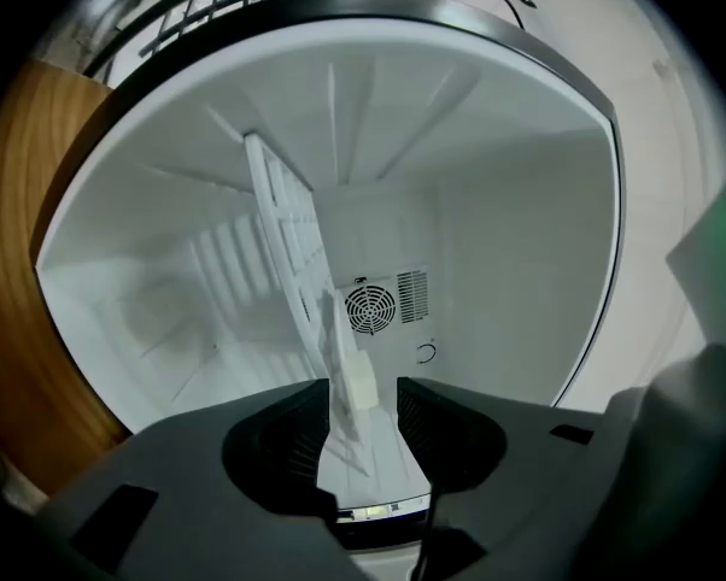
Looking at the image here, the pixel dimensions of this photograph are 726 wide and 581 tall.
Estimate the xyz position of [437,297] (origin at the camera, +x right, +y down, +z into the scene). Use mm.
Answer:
(116, 10, 273)

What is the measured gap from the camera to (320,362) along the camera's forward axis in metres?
0.099

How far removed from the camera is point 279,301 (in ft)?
0.830

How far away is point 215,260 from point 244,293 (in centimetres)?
6.2

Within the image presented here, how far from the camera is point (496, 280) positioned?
178mm

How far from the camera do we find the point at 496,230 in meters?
0.163

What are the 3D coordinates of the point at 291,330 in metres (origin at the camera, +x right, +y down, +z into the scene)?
(-0.112, 0.063, 0.269)

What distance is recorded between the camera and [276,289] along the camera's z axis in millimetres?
248

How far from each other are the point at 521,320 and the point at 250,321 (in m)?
0.349

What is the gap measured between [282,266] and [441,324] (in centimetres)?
27.8

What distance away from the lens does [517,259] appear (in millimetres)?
146

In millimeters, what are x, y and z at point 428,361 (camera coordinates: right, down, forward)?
(120, 129, 309)

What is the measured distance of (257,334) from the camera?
257mm

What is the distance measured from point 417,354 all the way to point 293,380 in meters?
0.224

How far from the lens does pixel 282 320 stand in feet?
0.857

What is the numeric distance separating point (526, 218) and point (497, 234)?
1.51 inches

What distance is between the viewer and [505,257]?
0.160 meters

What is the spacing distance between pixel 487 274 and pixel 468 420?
0.191 meters
